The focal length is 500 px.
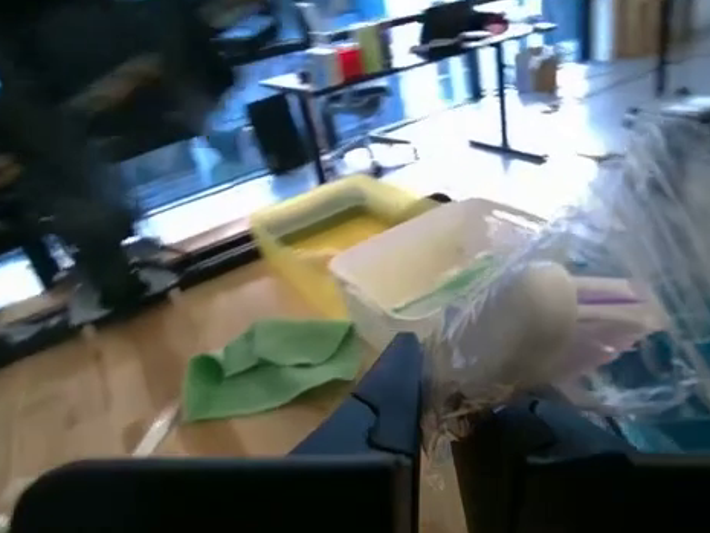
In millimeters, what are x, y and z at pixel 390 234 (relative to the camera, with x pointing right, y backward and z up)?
(37, -504, 33)

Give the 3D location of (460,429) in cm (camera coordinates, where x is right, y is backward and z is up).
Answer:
(1.7, -7.7, -2.6)

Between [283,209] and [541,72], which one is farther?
[541,72]

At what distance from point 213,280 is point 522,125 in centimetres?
347.5

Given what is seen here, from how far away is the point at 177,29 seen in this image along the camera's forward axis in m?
0.26

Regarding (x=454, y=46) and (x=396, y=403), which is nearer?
(x=396, y=403)

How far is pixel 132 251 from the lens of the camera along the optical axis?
0.71 metres

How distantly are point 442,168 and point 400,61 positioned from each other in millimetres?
950

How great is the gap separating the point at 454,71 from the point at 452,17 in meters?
1.51

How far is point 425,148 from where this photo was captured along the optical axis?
3.74 m

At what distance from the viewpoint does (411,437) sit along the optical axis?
0.06 m

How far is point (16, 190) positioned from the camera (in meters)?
0.28

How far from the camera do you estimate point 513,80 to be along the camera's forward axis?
4268 millimetres

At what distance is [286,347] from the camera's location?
49.8cm

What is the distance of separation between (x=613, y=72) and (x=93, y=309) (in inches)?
194.72

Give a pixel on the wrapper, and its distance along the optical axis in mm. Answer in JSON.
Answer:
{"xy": [548, 301], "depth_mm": 62}

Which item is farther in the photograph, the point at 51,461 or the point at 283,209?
the point at 283,209

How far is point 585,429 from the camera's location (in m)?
0.06
